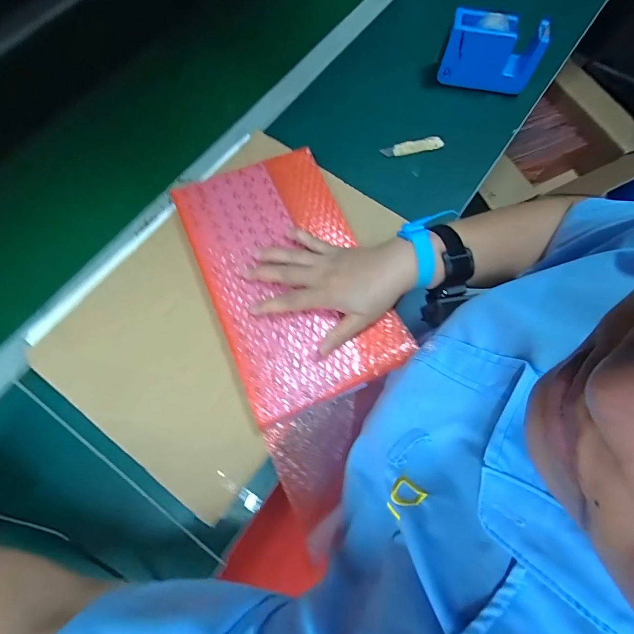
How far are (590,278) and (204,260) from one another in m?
0.368

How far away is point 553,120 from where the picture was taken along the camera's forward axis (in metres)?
1.265

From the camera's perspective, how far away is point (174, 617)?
20.7 cm

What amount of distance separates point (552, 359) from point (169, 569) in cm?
37.3

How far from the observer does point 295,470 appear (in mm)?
382

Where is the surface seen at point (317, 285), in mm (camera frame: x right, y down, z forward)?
(1, -34, 398)

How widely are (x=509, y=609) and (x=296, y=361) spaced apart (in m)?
0.267

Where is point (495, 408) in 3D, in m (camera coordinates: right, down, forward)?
(0.120, 0.062, 0.249)

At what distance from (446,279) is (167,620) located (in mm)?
363

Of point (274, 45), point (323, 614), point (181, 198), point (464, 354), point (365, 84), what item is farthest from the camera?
point (274, 45)

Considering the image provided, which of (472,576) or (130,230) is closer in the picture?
(472,576)

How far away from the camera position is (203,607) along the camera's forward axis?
8.43 inches

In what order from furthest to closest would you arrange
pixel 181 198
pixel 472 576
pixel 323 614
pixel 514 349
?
pixel 181 198 → pixel 514 349 → pixel 323 614 → pixel 472 576

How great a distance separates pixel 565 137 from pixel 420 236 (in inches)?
48.60

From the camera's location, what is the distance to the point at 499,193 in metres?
1.072

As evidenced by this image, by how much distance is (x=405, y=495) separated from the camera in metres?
0.226

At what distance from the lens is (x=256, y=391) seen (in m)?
0.383

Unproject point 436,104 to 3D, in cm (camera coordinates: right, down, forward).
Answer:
(18.0, -31.9, 55.4)

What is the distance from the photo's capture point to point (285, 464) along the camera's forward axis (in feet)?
1.256

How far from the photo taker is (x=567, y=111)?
128.3cm

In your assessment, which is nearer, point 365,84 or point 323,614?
point 323,614

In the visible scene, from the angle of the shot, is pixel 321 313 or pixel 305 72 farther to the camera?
pixel 305 72

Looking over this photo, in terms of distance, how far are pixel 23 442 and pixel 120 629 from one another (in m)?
0.281
